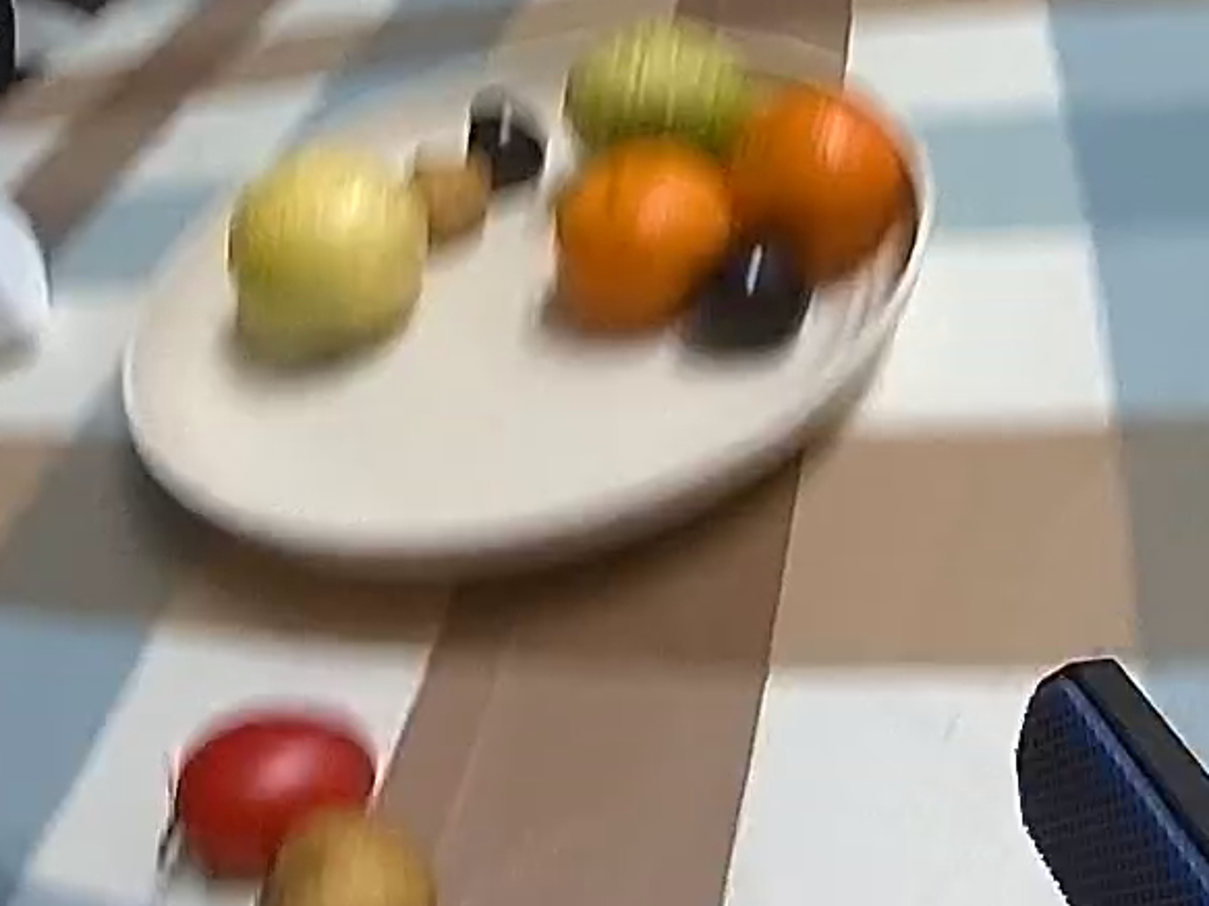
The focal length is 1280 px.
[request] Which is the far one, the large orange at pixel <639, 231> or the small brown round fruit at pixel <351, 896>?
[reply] the large orange
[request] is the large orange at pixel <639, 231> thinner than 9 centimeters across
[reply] yep
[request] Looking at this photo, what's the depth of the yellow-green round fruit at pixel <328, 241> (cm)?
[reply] 29.6 centimeters
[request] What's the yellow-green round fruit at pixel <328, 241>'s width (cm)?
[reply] 4.8 centimeters
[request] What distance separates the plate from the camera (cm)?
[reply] 28.3 centimeters
